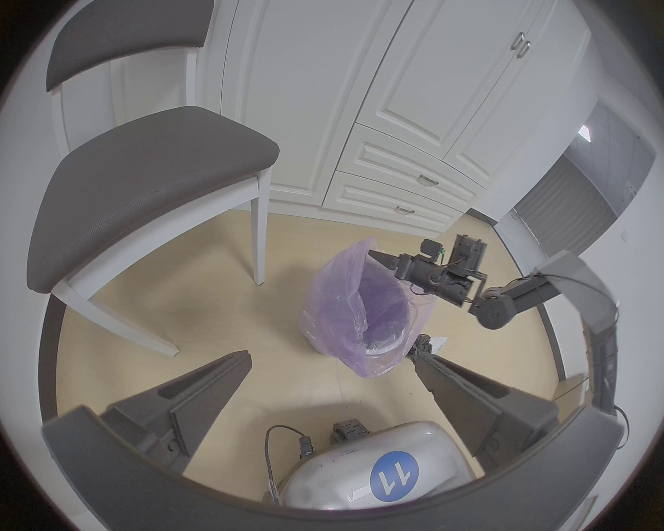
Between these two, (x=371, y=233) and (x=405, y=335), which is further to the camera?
(x=371, y=233)

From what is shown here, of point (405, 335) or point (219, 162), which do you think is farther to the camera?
point (405, 335)

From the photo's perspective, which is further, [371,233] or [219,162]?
[371,233]

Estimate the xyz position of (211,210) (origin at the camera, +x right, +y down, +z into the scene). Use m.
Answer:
(-0.179, -0.082, 0.235)

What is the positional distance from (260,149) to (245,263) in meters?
0.45

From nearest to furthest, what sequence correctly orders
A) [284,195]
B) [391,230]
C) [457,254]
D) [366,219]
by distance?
1. [457,254]
2. [284,195]
3. [366,219]
4. [391,230]

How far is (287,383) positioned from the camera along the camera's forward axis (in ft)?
1.45

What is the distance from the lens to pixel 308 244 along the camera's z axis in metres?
0.73

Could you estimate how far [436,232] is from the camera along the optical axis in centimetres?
102.3

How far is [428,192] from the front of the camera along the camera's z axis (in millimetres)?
746

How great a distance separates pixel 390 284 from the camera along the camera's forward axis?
452mm

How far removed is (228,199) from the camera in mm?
251

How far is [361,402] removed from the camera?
1.527ft

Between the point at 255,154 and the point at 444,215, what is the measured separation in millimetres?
996

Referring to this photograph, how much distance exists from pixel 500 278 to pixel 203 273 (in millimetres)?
1983

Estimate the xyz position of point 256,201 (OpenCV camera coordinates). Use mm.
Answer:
(-139, -119, 312)

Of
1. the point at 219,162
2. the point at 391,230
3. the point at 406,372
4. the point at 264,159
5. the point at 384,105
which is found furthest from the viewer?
the point at 391,230

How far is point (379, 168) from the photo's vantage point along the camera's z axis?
628mm

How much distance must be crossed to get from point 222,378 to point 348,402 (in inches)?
21.11

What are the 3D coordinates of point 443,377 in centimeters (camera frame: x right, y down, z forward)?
(4.6, 4.6, 6.1)

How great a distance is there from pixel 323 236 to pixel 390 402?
0.68m

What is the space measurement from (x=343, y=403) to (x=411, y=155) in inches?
34.05

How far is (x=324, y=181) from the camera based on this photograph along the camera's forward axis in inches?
25.83
